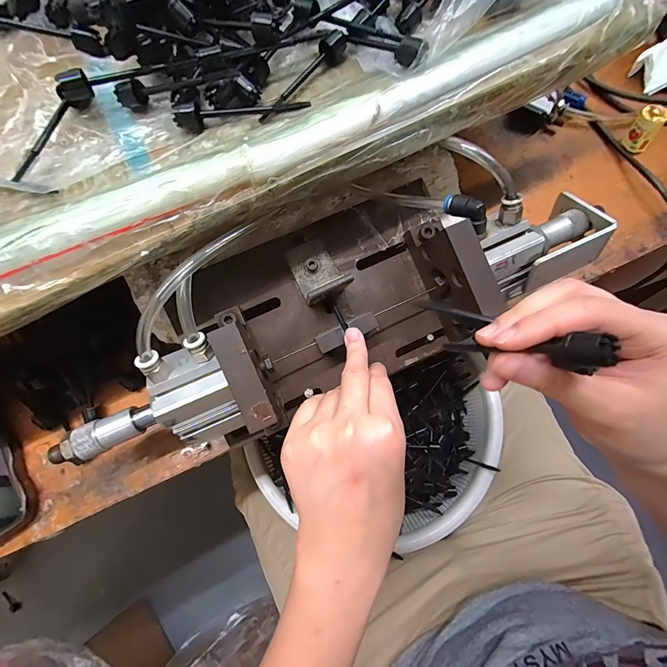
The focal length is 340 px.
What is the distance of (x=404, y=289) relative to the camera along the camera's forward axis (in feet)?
1.000

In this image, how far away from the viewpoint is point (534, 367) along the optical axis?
169 mm

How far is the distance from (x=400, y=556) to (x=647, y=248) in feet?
1.429

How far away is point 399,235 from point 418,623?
39.9 centimetres

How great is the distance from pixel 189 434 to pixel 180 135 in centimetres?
20.5

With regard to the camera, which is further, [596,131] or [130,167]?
[596,131]

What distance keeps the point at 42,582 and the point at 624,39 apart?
4.734ft

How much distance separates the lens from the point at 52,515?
29.0 cm

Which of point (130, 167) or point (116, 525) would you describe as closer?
point (130, 167)

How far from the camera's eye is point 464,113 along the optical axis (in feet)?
0.785

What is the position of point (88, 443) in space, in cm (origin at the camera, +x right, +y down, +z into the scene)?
(-16.9, 7.5, 23.7)

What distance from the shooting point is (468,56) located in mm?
227

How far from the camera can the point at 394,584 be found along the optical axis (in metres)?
0.396

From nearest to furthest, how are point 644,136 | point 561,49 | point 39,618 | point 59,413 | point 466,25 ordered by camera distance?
point 466,25 < point 561,49 < point 59,413 < point 644,136 < point 39,618

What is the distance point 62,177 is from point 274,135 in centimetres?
13.5

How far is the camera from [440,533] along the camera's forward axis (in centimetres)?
43.4

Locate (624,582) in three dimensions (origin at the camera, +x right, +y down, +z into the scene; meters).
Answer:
(0.291, 0.249, 0.344)

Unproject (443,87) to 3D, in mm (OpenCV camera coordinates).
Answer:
(72, -161, 226)

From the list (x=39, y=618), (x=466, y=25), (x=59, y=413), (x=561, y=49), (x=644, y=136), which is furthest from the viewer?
(x=39, y=618)

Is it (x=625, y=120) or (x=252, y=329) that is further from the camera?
(x=625, y=120)

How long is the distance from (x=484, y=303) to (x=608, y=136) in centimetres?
33.4

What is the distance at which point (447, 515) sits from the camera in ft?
1.462

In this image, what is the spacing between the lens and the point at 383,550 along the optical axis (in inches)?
7.38
